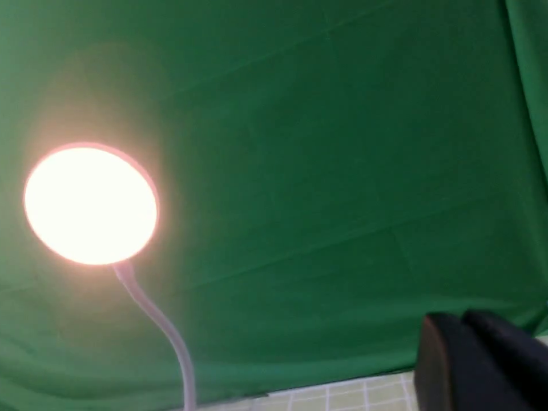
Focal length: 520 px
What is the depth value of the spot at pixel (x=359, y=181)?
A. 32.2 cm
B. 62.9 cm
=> B
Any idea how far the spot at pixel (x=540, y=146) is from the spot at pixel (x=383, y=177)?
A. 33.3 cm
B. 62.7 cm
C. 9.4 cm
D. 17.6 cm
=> D
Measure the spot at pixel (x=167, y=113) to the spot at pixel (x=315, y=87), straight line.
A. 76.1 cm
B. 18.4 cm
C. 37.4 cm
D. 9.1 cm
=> B
